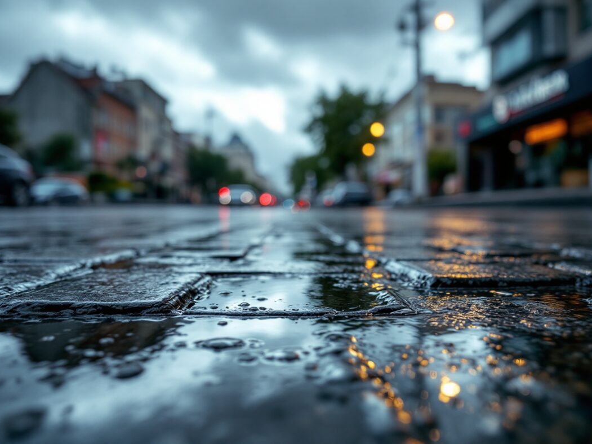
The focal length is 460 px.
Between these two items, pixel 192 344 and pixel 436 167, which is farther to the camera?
pixel 436 167

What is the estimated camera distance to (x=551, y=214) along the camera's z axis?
30.1ft

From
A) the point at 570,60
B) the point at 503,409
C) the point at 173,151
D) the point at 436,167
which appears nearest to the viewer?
the point at 503,409

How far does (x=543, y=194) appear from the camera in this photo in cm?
1383

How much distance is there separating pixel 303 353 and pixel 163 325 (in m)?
0.34

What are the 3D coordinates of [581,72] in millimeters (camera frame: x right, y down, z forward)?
(8641, -4534, 14083)

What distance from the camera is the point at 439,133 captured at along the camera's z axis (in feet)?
130

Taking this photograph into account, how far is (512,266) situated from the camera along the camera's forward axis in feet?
6.14

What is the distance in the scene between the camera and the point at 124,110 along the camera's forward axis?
161 ft

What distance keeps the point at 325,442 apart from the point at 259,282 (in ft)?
3.52

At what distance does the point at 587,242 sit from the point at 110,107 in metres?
47.8

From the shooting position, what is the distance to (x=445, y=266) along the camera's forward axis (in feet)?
5.82

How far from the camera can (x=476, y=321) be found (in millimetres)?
990

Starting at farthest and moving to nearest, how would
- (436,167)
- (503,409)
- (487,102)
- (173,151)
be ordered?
(173,151)
(436,167)
(487,102)
(503,409)

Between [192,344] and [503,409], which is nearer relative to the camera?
[503,409]

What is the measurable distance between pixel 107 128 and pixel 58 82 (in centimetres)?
625

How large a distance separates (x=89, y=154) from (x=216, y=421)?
4494 centimetres

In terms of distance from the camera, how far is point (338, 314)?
3.41 feet

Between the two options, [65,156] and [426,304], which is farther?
[65,156]

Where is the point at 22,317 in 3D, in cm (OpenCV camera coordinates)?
(-60, 21, 101)

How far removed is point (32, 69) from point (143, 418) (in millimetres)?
46304

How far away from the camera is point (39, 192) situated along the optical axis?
2112 cm

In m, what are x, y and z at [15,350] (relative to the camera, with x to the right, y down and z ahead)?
(-0.48, 0.22, 0.78)
